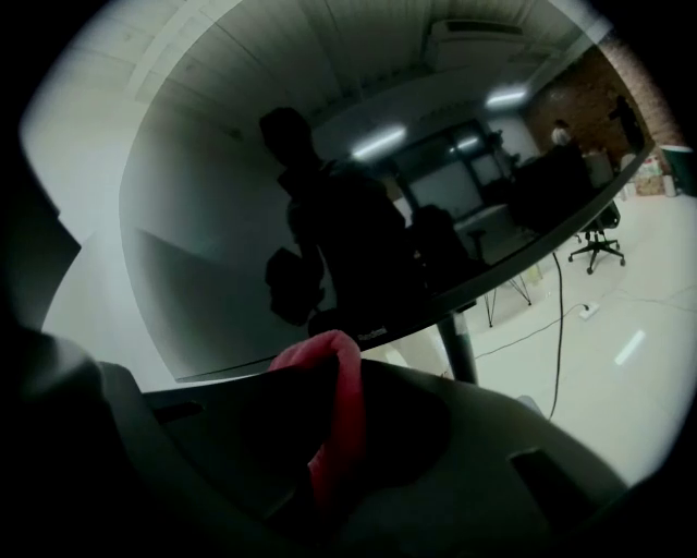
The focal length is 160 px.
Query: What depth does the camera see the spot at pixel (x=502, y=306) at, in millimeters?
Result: The spot at pixel (x=502, y=306) sits about 1236mm away.
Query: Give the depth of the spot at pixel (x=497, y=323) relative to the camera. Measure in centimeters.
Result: Maybe 114.4cm.
